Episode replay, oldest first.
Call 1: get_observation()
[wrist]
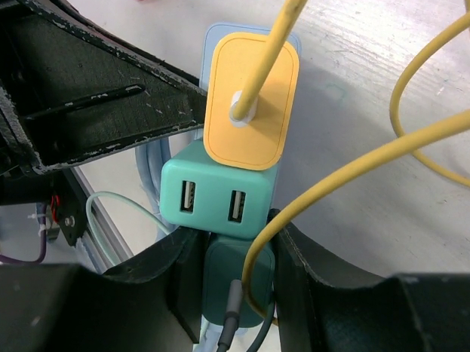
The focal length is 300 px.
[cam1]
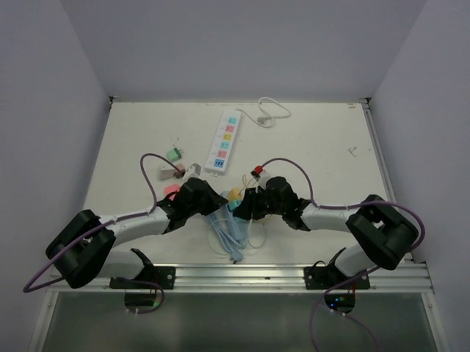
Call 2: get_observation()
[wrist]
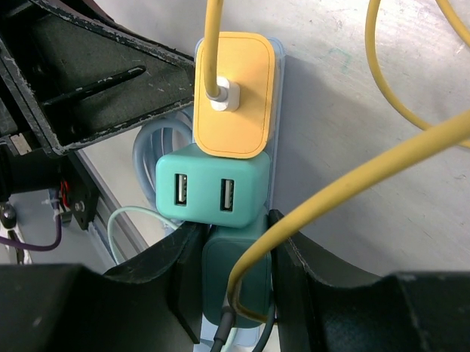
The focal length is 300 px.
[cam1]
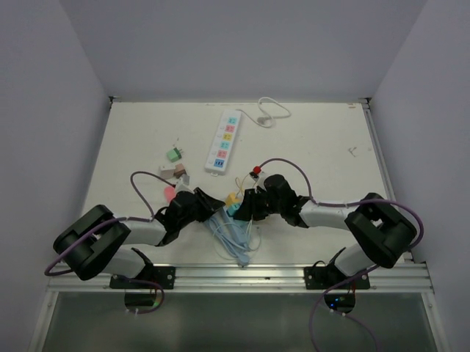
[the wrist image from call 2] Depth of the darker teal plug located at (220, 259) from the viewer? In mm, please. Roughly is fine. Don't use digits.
one hundred fifteen millimetres
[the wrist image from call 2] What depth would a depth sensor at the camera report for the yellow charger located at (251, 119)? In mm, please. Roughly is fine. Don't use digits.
one hundred three millimetres
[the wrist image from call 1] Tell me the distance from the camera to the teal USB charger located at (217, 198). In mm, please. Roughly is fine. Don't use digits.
one hundred four millimetres
